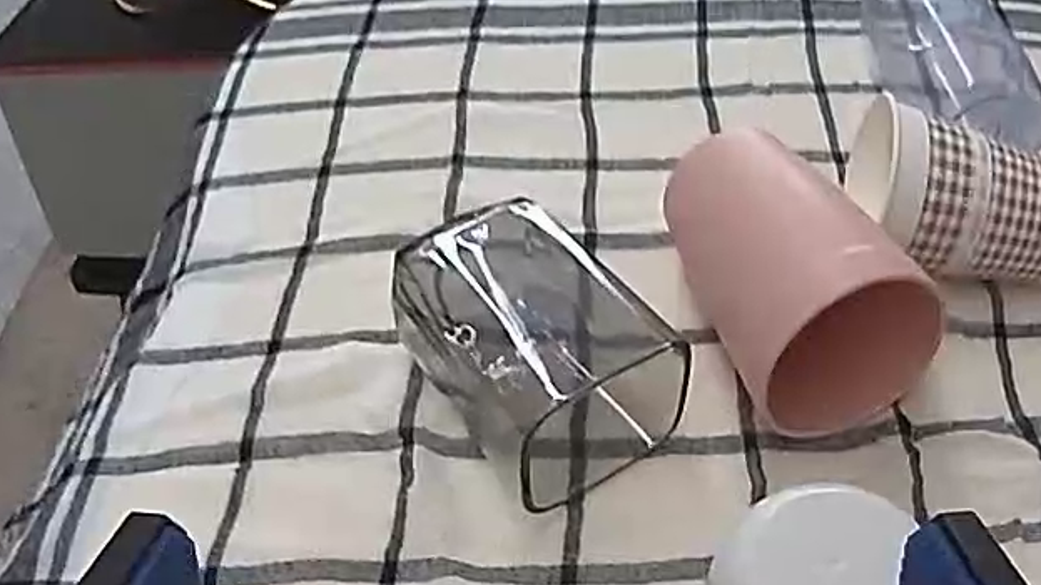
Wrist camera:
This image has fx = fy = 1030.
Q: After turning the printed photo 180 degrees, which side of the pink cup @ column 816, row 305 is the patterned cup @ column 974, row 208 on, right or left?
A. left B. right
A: A
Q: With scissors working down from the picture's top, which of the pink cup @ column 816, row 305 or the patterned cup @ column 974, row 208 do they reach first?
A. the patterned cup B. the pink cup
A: A
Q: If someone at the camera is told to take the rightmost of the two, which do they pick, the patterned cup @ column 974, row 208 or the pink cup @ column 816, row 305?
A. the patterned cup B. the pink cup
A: A
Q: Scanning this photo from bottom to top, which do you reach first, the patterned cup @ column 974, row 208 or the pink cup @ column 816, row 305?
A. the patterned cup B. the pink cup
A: B
